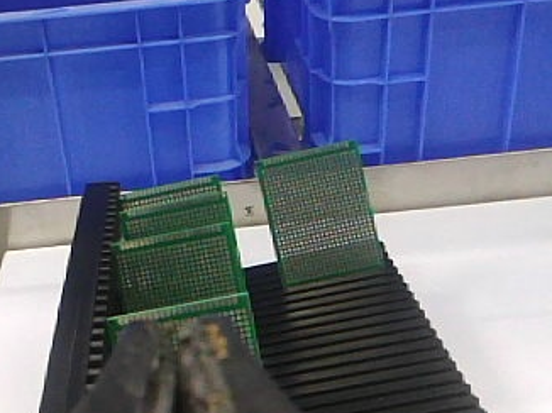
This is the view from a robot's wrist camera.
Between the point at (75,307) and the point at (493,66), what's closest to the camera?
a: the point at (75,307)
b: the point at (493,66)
a
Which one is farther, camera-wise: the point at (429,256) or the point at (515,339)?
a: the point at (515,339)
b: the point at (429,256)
b
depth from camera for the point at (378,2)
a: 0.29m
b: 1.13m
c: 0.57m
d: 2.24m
c
